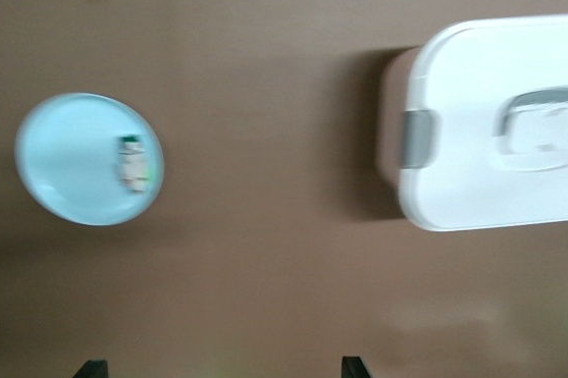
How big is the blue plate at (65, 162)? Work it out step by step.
Physical span ≈ 19.9 cm
Edge pixels: (15, 159), (162, 159)
Span in the image = 162 - 15 = 147 px
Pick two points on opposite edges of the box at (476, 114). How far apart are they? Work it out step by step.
Physical span ≈ 23.8 cm
Edge pixels: (476, 20), (476, 229)
Span in the image = 229 - 20 = 209 px
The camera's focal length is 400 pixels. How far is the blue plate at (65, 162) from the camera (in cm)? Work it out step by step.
Depth = focal length · physical span / span in the image = 400 · 19.9 / 147 = 54.1 cm
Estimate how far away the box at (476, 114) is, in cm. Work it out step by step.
Depth = focal length · physical span / span in the image = 400 · 23.8 / 209 = 45.6 cm
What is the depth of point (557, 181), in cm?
47.8
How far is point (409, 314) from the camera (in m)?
0.71
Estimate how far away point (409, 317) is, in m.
0.72
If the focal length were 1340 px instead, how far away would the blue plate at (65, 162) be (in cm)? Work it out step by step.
Depth = focal length · physical span / span in the image = 1340 · 19.9 / 147 = 181.4 cm
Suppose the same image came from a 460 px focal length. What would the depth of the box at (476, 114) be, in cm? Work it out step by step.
Depth = focal length · physical span / span in the image = 460 · 23.8 / 209 = 52.4 cm
